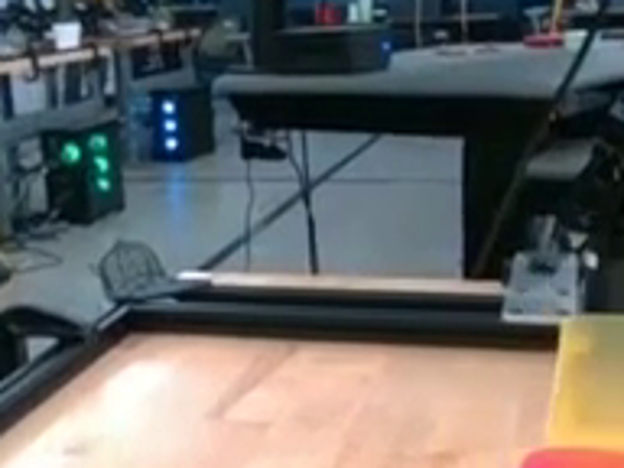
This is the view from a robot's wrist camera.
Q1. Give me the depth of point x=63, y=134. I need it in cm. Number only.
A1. 425.9

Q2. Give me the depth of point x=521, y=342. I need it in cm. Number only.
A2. 76.2

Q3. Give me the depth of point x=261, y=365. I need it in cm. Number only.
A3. 73.6

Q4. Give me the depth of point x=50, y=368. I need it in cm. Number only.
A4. 70.8

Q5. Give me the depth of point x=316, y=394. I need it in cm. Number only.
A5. 68.4

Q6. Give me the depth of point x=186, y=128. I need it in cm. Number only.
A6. 482.8

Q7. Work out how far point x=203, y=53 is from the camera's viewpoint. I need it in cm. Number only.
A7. 482.4

